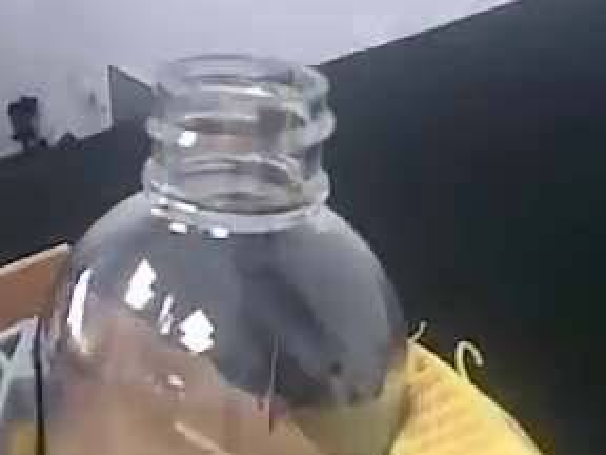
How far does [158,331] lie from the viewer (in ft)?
0.341

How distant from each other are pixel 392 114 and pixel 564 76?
0.127m

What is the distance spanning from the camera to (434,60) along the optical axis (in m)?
0.689

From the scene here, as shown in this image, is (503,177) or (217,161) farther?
(503,177)

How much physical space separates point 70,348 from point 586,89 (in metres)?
0.572

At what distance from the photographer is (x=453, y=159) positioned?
0.549m

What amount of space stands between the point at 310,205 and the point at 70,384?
3.4 centimetres

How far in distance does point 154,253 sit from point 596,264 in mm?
378

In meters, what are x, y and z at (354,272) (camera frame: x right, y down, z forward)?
(0.006, 0.005, 0.112)

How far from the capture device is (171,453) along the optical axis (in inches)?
4.13

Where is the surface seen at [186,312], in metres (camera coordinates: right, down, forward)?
(-0.013, 0.009, 0.104)

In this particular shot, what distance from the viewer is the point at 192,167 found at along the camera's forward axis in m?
0.106

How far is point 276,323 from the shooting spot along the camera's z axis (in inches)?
4.12

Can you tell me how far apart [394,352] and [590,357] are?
30.4 cm

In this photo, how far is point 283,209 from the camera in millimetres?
107

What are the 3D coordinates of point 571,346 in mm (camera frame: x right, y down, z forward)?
(105, 46, 404)

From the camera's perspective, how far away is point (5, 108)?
1.620m

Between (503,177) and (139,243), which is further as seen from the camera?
(503,177)

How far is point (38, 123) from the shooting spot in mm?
1585

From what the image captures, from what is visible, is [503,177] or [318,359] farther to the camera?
[503,177]
